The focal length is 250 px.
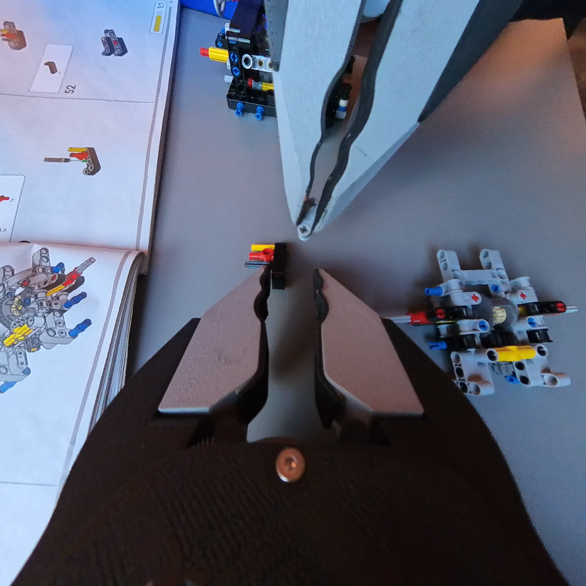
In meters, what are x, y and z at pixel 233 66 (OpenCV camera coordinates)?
(-0.042, -0.159, 0.172)

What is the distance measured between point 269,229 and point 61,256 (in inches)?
4.76

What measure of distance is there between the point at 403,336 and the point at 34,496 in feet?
0.57

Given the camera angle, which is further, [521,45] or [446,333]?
[521,45]

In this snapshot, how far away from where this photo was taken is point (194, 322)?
92 millimetres

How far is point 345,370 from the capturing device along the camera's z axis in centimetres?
7.4

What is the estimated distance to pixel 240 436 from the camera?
0.06 m

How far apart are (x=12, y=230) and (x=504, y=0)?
0.845ft

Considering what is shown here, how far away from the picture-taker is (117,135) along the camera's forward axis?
0.582 ft

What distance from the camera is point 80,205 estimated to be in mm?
159

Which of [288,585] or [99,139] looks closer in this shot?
[288,585]

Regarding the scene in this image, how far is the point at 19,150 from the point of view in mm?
166

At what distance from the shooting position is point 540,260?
0.609 ft

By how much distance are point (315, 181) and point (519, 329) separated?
0.17 m

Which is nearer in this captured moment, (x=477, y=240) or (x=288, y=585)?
(x=288, y=585)

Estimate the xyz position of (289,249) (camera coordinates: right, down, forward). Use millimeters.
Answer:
(-2, -30, 169)

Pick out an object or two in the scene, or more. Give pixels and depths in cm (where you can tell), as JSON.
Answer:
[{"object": "grey counter", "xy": [206, 189], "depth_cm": 17.6}, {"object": "open instruction booklet", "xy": [73, 158], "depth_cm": 16.9}, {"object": "larger grey assembly", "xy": [494, 323]}]

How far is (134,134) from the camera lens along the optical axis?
0.18 metres
